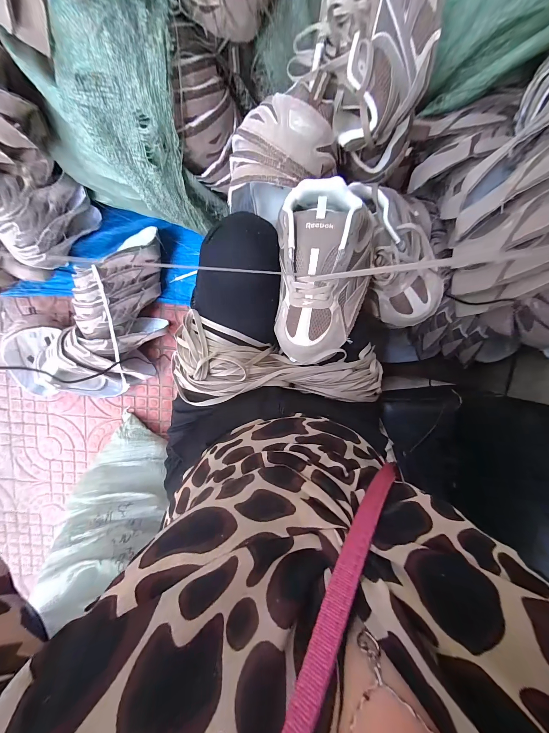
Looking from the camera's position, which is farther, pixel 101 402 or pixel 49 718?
pixel 101 402

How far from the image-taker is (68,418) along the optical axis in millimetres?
901

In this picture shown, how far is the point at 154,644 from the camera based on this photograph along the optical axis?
111 millimetres

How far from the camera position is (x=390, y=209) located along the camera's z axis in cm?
37.7

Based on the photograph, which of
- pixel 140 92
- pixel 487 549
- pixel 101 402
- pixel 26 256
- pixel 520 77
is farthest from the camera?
pixel 101 402

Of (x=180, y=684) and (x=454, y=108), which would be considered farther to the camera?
(x=454, y=108)

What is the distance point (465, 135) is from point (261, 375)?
0.554 m

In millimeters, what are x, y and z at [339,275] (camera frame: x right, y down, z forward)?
(83, -116, 337)

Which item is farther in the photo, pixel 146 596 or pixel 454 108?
pixel 454 108

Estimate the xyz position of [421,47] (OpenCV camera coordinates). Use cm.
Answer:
(16.3, -35.4, 29.4)

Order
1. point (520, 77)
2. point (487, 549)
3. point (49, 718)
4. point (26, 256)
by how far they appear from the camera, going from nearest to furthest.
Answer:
1. point (49, 718)
2. point (487, 549)
3. point (520, 77)
4. point (26, 256)

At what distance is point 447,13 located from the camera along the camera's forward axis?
404mm

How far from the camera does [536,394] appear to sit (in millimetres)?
696

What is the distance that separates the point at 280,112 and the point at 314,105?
43mm

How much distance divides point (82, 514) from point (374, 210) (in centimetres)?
89.8

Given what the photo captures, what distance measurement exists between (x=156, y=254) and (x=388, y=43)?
0.638 meters

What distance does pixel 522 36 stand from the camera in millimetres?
393

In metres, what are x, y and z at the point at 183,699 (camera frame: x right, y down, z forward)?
(-0.035, 0.130, 0.103)

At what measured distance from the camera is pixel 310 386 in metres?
0.384

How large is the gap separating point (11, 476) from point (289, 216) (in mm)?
1265

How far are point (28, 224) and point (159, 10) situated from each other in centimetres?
52.1

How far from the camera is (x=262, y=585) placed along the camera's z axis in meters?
0.138

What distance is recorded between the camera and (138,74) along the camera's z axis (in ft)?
1.094
